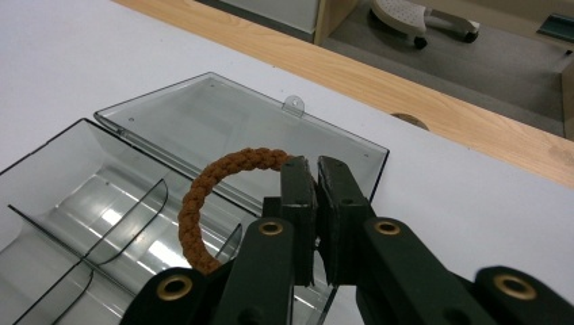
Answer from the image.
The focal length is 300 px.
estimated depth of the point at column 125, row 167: 21.1 cm
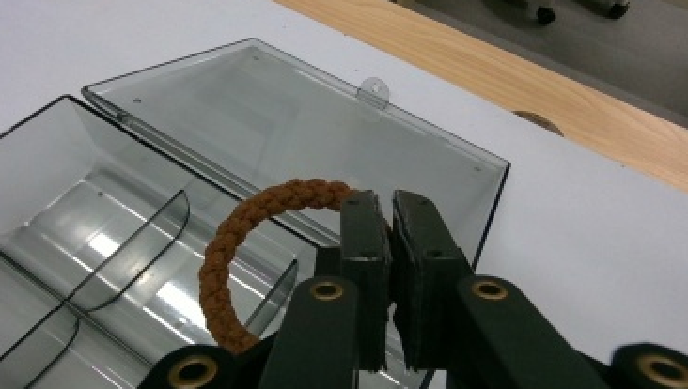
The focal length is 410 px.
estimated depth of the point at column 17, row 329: 15.9 cm
